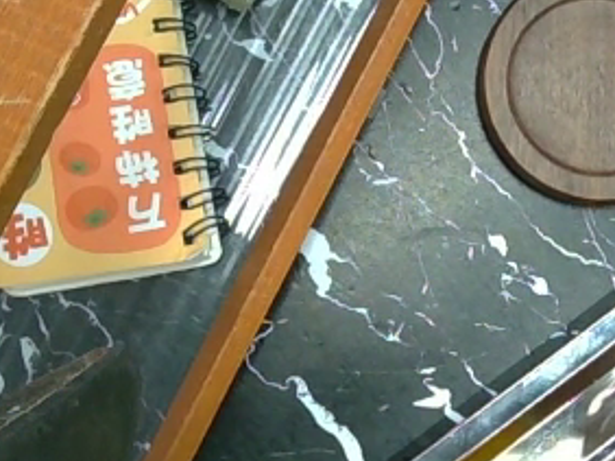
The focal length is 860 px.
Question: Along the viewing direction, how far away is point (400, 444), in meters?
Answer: about 0.311 meters

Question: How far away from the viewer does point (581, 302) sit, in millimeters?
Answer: about 311 millimeters

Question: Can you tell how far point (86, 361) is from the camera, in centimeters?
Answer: about 13.8 centimeters

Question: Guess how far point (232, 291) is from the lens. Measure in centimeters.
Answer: about 31.2 centimeters

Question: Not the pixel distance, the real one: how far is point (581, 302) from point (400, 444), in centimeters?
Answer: about 8.6 centimeters

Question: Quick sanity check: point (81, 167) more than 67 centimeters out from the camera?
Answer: no

